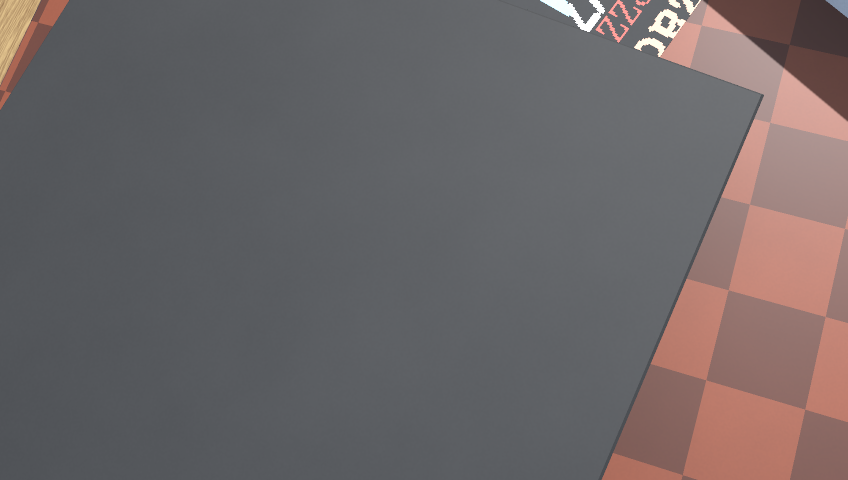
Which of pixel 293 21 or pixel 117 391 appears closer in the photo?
pixel 117 391

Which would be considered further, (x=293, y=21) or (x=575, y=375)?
(x=293, y=21)

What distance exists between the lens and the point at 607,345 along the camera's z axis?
0.784 feet

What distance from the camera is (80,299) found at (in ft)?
0.85

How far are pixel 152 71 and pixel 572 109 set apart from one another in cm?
12.5

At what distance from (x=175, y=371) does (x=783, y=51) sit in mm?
217

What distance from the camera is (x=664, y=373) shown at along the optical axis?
0.28 meters

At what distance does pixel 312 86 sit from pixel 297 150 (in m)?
0.02

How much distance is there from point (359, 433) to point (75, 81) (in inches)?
5.45

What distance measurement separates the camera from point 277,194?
0.26 metres

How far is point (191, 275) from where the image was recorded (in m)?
0.26

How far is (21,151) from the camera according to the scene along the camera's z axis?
0.28 meters

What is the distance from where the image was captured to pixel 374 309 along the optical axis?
24.9cm

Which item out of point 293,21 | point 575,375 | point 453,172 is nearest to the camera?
point 575,375

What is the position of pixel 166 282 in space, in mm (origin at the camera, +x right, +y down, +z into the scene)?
(-72, 12, 258)

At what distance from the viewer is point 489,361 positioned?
241mm

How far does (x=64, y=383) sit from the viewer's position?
0.831 feet

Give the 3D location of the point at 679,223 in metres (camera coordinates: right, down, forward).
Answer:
(0.068, -0.004, 0.246)

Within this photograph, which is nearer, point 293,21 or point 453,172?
point 453,172

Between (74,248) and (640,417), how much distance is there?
0.17 metres

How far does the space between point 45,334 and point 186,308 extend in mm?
41

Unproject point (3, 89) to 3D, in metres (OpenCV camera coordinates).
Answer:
(-0.153, -0.055, 0.337)

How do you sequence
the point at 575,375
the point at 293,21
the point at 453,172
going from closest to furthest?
the point at 575,375 → the point at 453,172 → the point at 293,21
